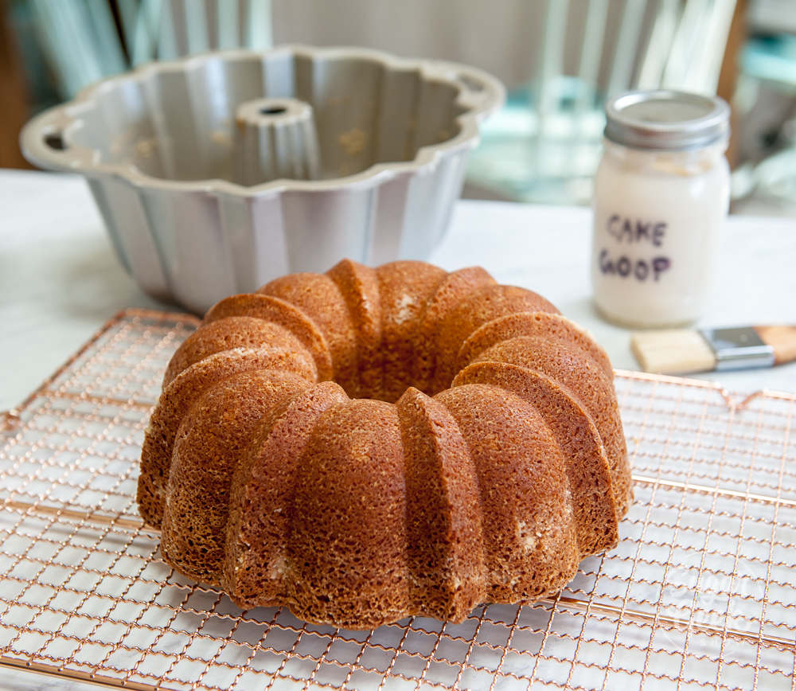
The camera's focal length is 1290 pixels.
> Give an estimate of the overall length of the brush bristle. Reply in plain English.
The longest visible dimension of the brush bristle is 2 inches.
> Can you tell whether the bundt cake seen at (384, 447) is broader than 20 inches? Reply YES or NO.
NO
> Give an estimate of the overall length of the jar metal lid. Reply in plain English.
The actual length of the jar metal lid is close to 3 inches.
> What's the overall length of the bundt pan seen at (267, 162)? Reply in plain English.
Lengthwise, the bundt pan seen at (267, 162) comes in at around 11 inches.
